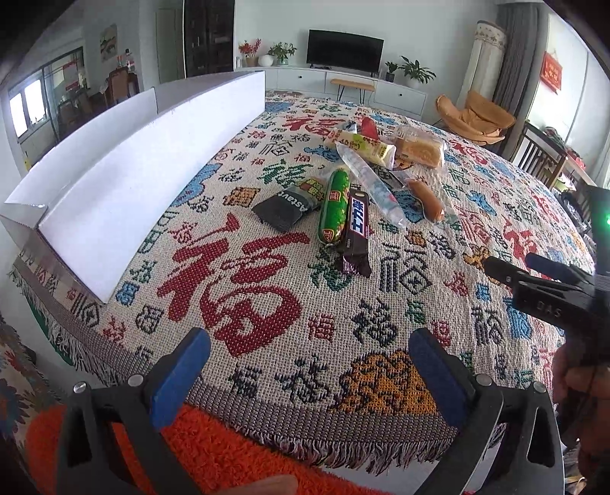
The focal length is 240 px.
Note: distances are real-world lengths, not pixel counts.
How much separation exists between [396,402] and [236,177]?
285mm

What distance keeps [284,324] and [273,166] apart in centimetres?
21.4

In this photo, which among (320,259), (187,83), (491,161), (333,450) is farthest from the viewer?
(491,161)

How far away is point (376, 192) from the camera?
237mm

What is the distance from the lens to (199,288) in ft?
0.561

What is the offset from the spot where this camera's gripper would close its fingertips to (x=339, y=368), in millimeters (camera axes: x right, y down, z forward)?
(21, 36, 13)

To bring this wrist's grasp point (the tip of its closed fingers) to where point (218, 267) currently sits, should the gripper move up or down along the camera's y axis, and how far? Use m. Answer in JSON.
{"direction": "up", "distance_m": 0.030}

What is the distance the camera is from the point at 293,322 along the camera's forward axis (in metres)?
0.162

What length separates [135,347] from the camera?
0.133 meters

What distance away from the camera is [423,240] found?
0.225 m

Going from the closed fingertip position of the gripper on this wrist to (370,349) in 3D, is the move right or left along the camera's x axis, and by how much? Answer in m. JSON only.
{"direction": "right", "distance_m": 0.044}

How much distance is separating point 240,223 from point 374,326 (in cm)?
15.2

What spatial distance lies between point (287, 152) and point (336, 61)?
2.857m

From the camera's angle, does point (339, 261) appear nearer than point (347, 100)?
Yes

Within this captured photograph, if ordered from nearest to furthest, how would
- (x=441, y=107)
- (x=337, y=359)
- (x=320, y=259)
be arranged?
(x=337, y=359)
(x=320, y=259)
(x=441, y=107)

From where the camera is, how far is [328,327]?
162mm

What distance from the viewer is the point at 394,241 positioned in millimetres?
221

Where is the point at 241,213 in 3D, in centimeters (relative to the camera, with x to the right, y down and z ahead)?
(-6.8, -4.8, 22.7)

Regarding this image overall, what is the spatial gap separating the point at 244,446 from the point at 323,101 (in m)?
0.713

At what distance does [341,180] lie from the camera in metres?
0.226

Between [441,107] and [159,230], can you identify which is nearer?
[159,230]

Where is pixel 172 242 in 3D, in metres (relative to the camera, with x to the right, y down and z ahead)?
(-0.129, -0.018, 0.197)

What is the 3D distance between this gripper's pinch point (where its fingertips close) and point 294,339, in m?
0.031

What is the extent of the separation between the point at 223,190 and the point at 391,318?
0.219 metres

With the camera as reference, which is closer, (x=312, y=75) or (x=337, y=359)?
(x=337, y=359)

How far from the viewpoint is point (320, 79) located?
7.031 ft

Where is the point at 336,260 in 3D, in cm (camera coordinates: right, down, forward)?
(2.4, -0.1, 20.1)
